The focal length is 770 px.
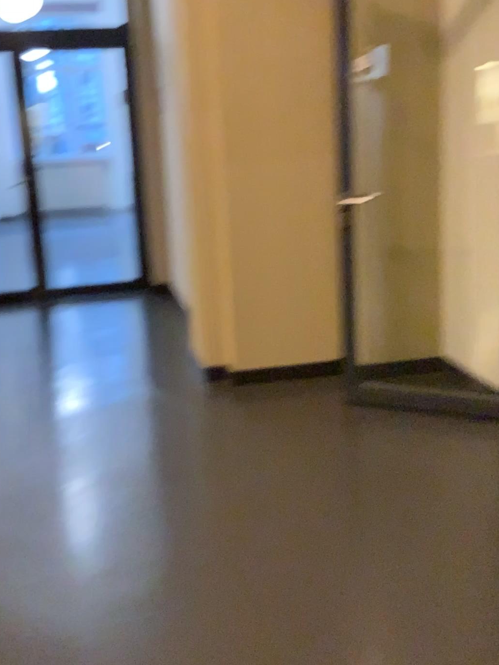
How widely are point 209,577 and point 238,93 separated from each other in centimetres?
251

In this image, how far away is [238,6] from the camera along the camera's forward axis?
3.89 metres

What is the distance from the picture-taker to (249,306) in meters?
4.29

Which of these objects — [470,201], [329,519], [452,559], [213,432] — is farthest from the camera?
[470,201]

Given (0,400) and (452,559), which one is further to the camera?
(0,400)

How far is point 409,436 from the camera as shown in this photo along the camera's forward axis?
140 inches

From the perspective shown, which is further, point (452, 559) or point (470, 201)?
point (470, 201)

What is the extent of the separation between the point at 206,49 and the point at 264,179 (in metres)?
0.74

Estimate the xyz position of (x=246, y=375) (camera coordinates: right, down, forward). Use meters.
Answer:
(-0.02, 0.24, 4.36)

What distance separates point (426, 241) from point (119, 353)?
1.93m

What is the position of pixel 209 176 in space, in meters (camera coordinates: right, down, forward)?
(-0.21, -0.84, 4.11)

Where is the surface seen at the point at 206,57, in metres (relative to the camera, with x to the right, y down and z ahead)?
(-0.22, -1.44, 3.95)

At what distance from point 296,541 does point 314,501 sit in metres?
0.30

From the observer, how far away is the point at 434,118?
3945mm

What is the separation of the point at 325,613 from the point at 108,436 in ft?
5.31

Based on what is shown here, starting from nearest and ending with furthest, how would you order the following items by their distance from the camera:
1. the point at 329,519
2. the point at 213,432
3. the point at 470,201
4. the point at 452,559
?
1. the point at 452,559
2. the point at 329,519
3. the point at 213,432
4. the point at 470,201

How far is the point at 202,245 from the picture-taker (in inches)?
165

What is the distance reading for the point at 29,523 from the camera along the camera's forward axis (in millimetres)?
2944

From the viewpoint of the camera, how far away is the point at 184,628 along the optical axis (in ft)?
7.58

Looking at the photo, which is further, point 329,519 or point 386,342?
point 386,342

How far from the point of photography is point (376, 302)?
4.05 meters

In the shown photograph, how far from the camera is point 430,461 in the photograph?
3.29 meters

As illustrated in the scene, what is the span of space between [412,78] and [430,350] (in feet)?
4.73
